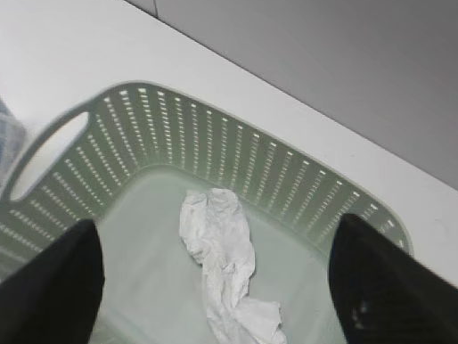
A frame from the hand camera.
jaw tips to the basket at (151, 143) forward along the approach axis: 0.207 metres
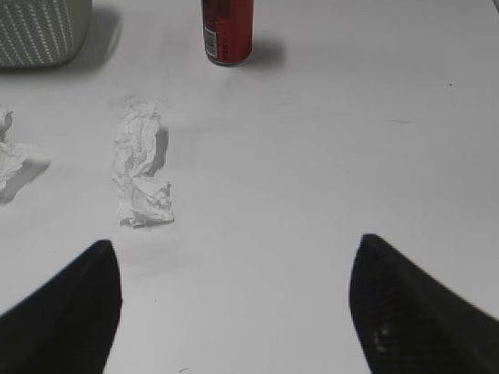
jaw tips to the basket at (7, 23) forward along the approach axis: 0.376 metres
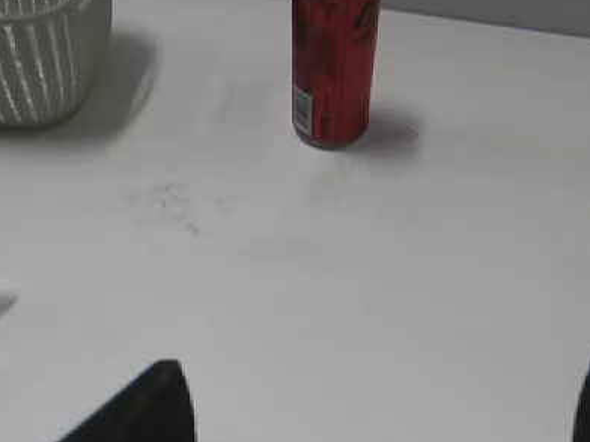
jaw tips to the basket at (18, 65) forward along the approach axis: 0.372 metres
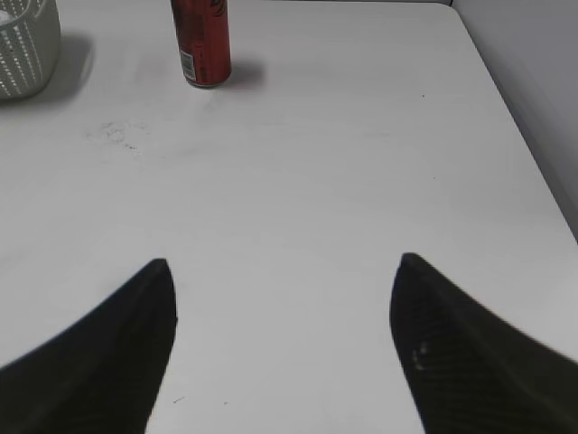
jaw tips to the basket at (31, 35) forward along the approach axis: 0.367 metres
